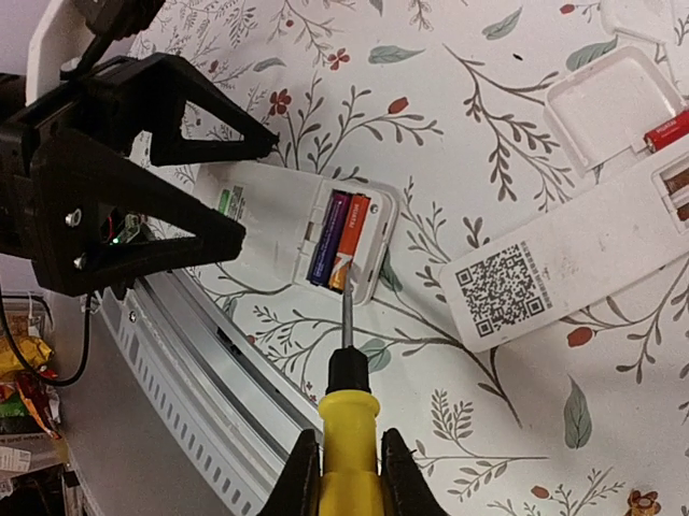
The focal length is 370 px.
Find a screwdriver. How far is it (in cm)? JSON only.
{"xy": [348, 409], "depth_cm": 9.7}
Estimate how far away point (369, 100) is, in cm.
17.8
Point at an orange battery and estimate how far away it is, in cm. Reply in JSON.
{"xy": [360, 203], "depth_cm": 16.0}
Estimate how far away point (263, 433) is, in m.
0.199
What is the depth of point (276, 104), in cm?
21.3
